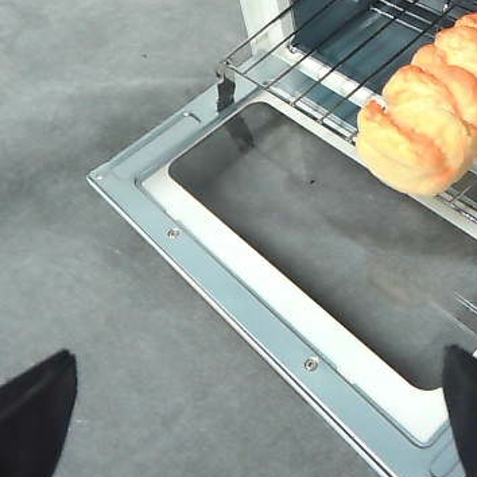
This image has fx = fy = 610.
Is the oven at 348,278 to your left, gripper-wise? No.
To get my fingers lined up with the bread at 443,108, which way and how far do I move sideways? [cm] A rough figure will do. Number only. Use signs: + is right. +9
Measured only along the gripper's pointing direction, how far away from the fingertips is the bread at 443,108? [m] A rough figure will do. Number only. 0.18
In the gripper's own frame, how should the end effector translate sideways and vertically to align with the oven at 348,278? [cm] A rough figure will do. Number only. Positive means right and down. +6, +10
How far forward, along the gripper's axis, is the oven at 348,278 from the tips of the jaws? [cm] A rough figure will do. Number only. 23
